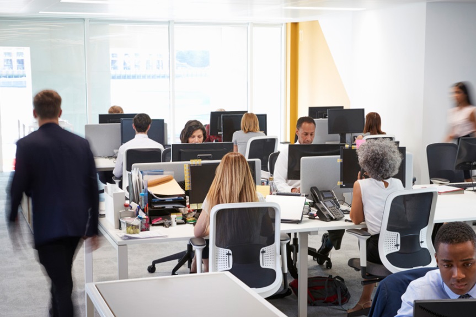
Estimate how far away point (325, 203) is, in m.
4.773
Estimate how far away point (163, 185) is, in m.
4.623
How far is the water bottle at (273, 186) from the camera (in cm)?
539.8
